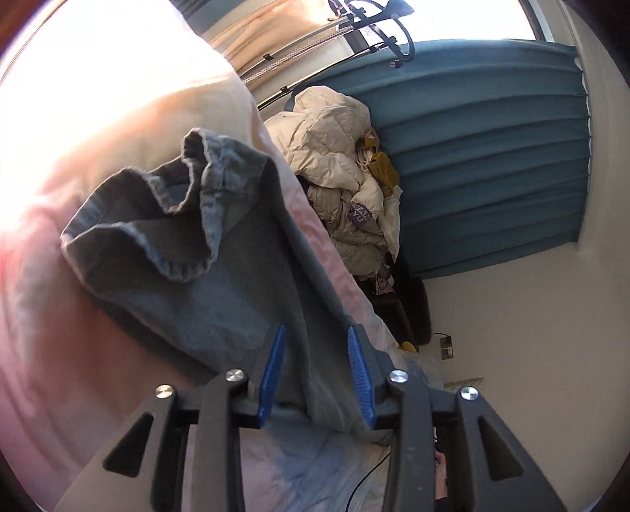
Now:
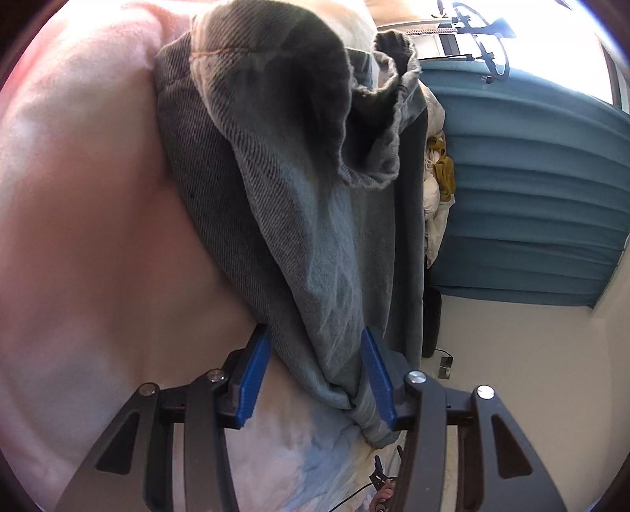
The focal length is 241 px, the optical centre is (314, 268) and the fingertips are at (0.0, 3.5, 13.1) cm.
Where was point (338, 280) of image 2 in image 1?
[219, 333]
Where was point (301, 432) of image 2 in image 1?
[263, 445]
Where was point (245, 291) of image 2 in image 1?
[163, 354]
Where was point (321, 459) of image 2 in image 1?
[305, 467]
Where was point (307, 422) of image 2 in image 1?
[266, 437]
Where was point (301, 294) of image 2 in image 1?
[187, 351]
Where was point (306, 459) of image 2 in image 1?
[283, 468]
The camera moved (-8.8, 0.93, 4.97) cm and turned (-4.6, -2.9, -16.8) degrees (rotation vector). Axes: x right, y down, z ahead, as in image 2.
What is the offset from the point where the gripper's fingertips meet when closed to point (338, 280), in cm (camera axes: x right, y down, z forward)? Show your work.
In image 1: (219, 333)
Lens distortion: too large to triangulate
Depth ≈ 13.8 cm
Right of the camera = (x - centre x) · depth / focal length = (338 - 314) · 13.8 / 241 = 1.4 cm
Down from the camera = (y - centre y) · depth / focal length = (280 - 268) · 13.8 / 241 = 0.7 cm
From the fingertips = (right, down, depth) - fingertips = (1.4, 0.7, 13.8) - (0.0, 3.5, 13.1) = (1.4, -2.8, 0.7) cm
Between the fingers? no
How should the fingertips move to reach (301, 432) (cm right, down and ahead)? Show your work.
In image 1: (263, 445)
Lens distortion: too large to triangulate
Depth ≈ 18.8 cm
Right of the camera ≈ -1.3 cm
Down from the camera ≈ 15.3 cm
From the fingertips = (right, down, depth) - fingertips = (-1.3, 15.3, 18.8) - (0.0, 3.5, 13.1) = (-1.3, 11.8, 5.7) cm
Between the fingers? no
